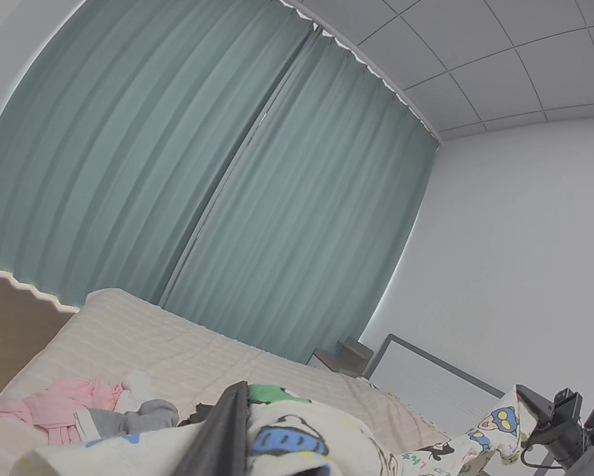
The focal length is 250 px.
**So which is further, the spot at pixel (156, 320) or the spot at pixel (185, 260)? Use a full sentence.**
Of the spot at pixel (156, 320) and the spot at pixel (185, 260), the one with the larger depth is the spot at pixel (185, 260).

**How far away does the spot at pixel (147, 334) sit from the point where this was shot, in centimeters? Use a full sentence.**
In this image, the depth of the spot at pixel (147, 334) is roughly 82.6 centimeters.

**Ranking the spot at pixel (364, 69) and the spot at pixel (49, 79) by distance from the camera, which comes out farther? Use a full sentence.**
Depth comparison of the spot at pixel (364, 69) and the spot at pixel (49, 79): the farther is the spot at pixel (364, 69).

**Distance between the spot at pixel (156, 320) and the spot at pixel (364, 69) please
Give it in centimeters. Use a full sentence.**
In the real scene, the spot at pixel (156, 320) and the spot at pixel (364, 69) are separated by 255.8 centimeters, point to point.

**Given the spot at pixel (118, 57) and the spot at pixel (350, 279), return the one farther from the camera. Use a full sentence.**
Comparing how far the spot at pixel (118, 57) and the spot at pixel (350, 279) are from the camera, the farther is the spot at pixel (350, 279).

**What is the Euclidean distance between the spot at pixel (185, 260) and the spot at pixel (118, 57), in centimeters? Use a full sentence.**
The Euclidean distance from the spot at pixel (185, 260) to the spot at pixel (118, 57) measures 145.9 centimeters.

